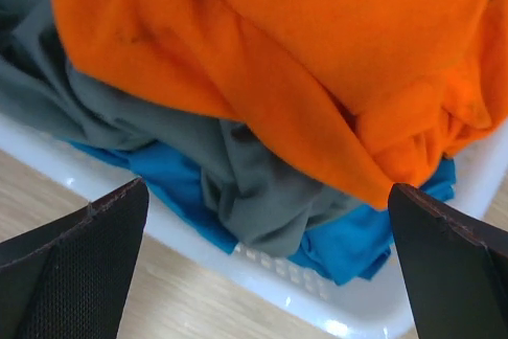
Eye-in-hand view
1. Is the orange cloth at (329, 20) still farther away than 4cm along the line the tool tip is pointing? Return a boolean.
True
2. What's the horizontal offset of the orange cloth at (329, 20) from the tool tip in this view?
Maybe 0.024m right.
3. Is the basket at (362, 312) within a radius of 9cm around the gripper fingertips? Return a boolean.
False
